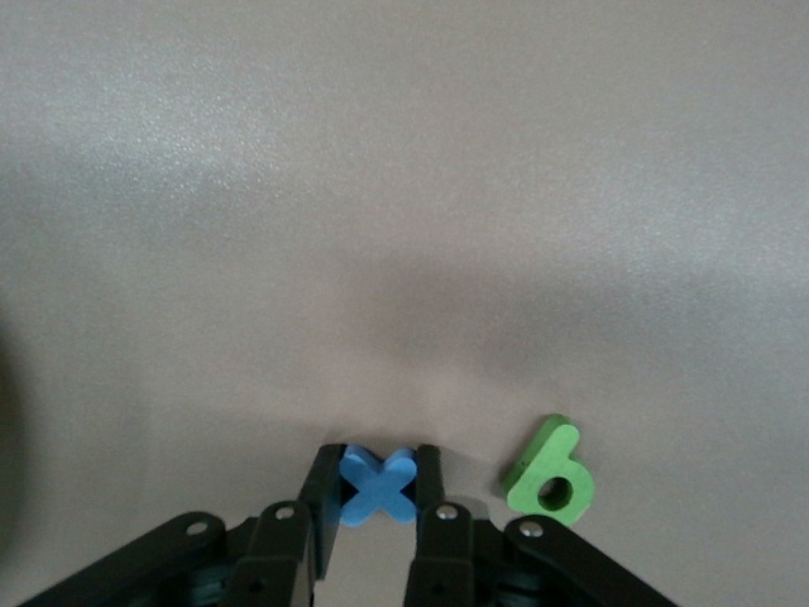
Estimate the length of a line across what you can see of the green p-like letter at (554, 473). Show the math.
True span: about 2.5 cm
Endpoints: (523, 451), (591, 500)
Span in pixels = sqrt((591 - 523)^2 + (500 - 451)^2) = 84 px
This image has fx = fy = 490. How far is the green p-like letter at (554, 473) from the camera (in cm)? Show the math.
Depth = focal length * true span / span in pixels = 490 * 2.5 / 84 = 14.6 cm
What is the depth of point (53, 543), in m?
0.161
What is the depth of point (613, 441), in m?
0.156
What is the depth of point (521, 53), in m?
0.138
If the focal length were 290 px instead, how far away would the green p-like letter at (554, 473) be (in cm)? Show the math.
Depth = focal length * true span / span in pixels = 290 * 2.5 / 84 = 8.6 cm
